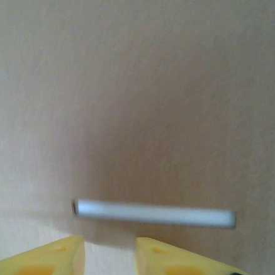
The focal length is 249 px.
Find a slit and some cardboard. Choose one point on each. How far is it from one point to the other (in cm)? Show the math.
Slit: at (154, 215), depth ≈ 9.0 cm
Cardboard: at (97, 94), depth ≈ 8.3 cm
Gap in the image plane ≈ 4.6 cm
Depth gap = 9.0 − 8.3 = 0.7 cm
Straight-line distance = √(gap in the image plane² + depth gap²) = √(4.6² + 0.7²) = 4.7 cm
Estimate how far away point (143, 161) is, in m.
0.09
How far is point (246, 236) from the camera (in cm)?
8.2
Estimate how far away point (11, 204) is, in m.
0.11
